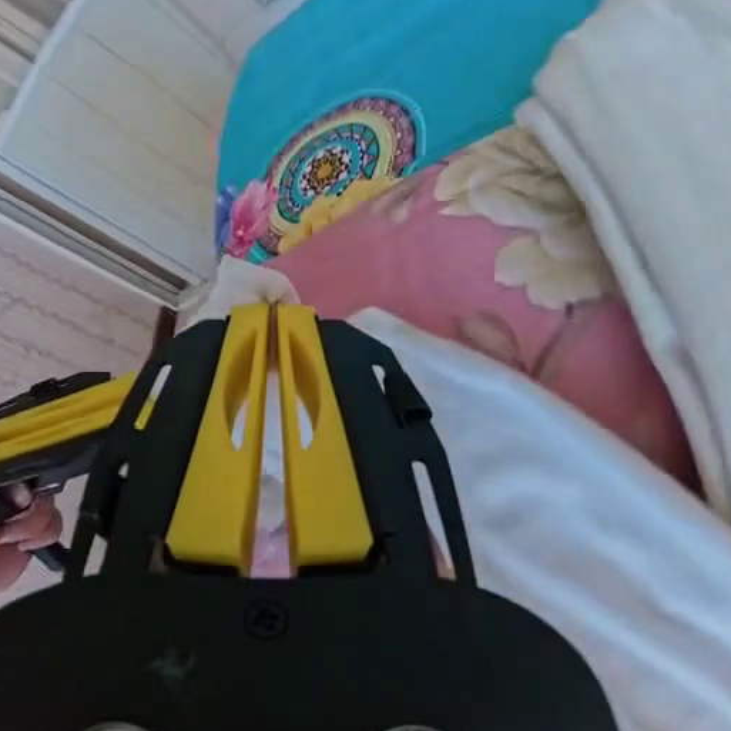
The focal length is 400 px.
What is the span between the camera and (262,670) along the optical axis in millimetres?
43

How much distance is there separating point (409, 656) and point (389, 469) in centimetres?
3.5

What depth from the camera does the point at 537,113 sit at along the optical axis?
14.6 cm

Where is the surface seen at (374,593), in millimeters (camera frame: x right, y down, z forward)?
(3, 33, 54)

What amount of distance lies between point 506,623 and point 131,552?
0.192 ft

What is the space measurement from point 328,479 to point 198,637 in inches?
1.41

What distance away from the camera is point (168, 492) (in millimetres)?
64

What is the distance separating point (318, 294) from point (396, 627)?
0.283 meters

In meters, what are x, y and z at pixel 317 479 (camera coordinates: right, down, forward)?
(-0.008, 0.021, 0.073)

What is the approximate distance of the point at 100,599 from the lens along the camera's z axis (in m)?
0.043

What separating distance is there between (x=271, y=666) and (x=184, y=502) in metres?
0.032

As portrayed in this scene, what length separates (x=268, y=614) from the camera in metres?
0.051

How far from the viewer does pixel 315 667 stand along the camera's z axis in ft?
0.147

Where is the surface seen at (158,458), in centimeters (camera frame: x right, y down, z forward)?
(-3.8, 1.8, 6.8)

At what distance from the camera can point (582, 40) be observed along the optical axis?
0.124m

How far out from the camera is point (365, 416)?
3.34 inches

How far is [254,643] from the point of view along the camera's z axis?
0.149 ft

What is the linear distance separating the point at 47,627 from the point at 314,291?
298 millimetres
